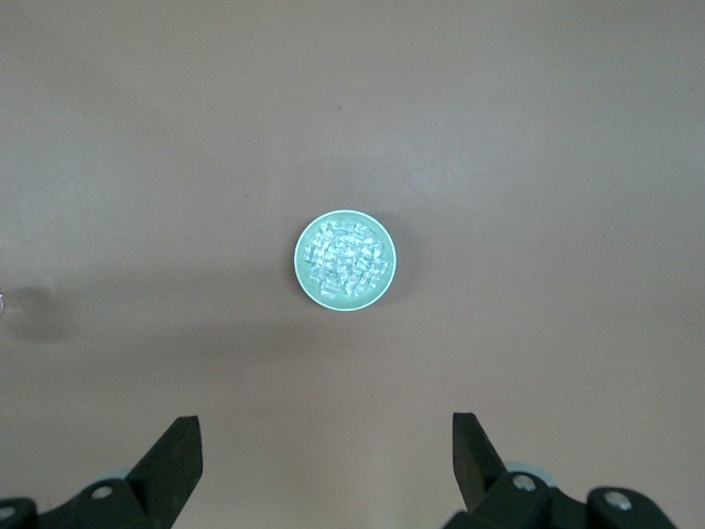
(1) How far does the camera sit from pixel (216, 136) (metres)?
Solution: 0.590 m
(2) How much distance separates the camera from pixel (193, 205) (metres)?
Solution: 0.602 m
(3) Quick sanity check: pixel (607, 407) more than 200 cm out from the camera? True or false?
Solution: false
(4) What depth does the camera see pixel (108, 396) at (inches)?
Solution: 25.1 in
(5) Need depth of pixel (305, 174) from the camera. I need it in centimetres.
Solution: 59.9 cm
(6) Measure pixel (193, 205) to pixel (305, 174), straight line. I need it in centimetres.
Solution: 16.5 cm
